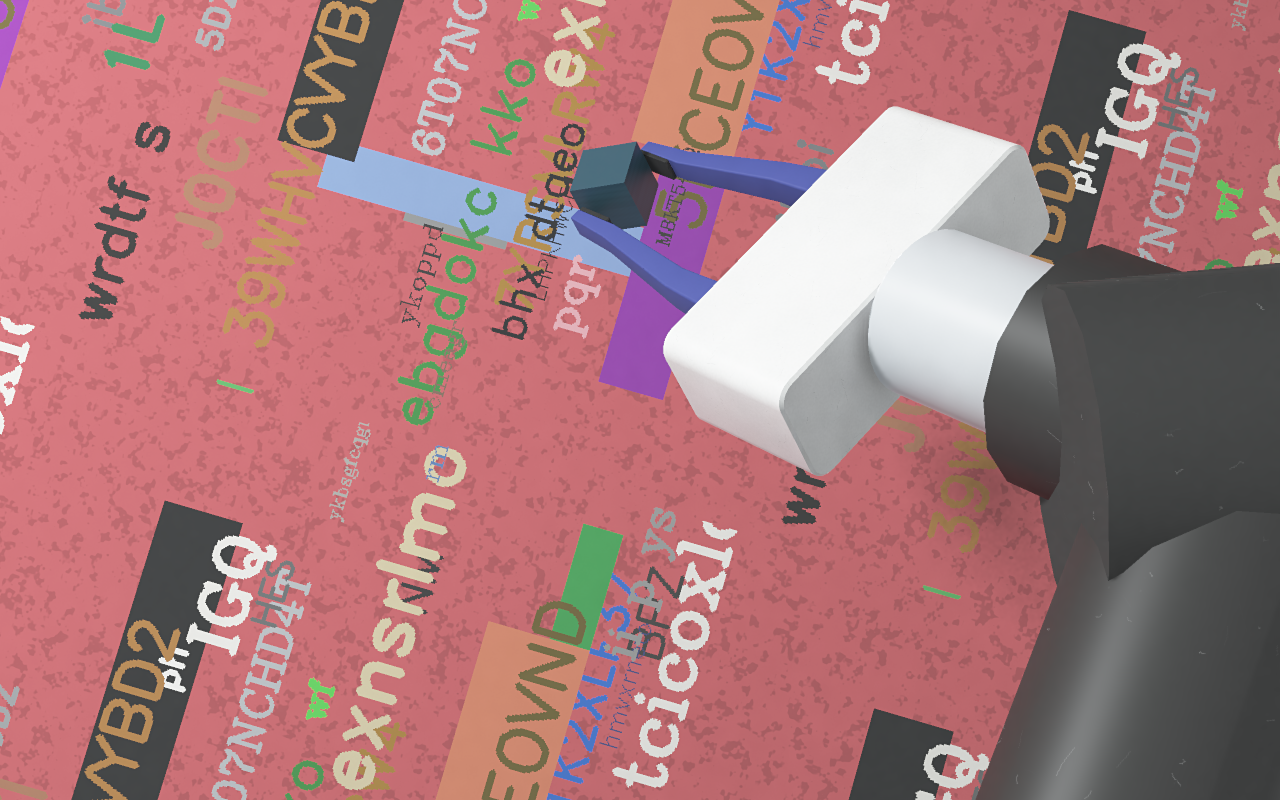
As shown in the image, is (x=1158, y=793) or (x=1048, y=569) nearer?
(x=1158, y=793)

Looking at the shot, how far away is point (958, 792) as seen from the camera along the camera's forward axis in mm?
977

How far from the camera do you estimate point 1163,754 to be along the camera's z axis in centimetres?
57.3

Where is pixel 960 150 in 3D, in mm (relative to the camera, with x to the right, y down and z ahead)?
(106, -82, 748)

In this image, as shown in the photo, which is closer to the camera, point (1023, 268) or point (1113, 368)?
point (1113, 368)

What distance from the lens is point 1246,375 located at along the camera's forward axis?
599 millimetres

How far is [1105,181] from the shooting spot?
1.003 m

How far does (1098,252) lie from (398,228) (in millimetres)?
408

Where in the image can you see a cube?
(616, 184)

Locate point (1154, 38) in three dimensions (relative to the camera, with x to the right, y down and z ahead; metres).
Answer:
(0.229, -0.161, 1.010)

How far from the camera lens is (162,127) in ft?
3.302

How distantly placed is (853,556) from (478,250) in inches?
8.38

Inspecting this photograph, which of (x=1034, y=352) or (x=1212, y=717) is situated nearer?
(x=1212, y=717)

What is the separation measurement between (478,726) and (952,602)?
213 mm

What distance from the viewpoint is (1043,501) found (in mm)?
688

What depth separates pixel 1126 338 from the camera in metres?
0.606

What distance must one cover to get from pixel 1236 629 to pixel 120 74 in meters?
0.608

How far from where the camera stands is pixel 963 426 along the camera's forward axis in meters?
0.993
